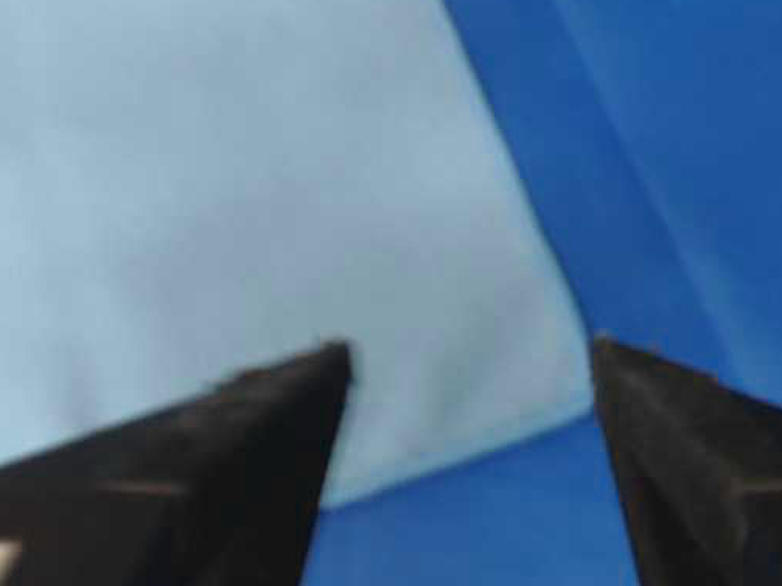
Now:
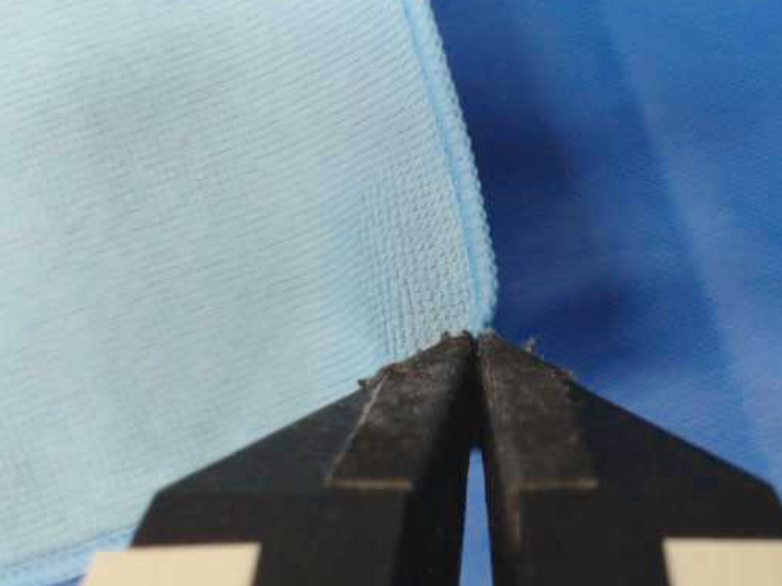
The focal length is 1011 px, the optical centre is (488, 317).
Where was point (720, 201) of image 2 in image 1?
[700, 253]
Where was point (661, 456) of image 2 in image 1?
on the gripper
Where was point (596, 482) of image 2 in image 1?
on the gripper
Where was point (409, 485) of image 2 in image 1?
on the gripper
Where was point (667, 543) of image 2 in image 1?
on the gripper
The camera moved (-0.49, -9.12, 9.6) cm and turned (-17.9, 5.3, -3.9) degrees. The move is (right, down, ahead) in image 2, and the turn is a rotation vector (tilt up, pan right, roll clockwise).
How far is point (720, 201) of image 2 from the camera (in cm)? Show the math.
Match in image 1: (700, 253)
Lens distortion: small
Without the rotation = (700, 253) rotated by (17.9, -5.3, 3.9) degrees = (630, -65)
Disparity in y = -65 - 201 = -266 px
Pixels from centre = -65 - 317 = -382 px
Depth = (focal length · move down - pixels from centre · move ahead) / disparity = (1011 · (-9.12) - (-382) · 9.6) / (-266) = (-9220.32 - (-3667.2)) / (-266) = -5553.12 / (-266) = 20.9 cm
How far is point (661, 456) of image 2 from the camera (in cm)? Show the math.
Match in image 1: it moves with the camera, so can't triangulate
Depth by eye ≈ 9.6 cm
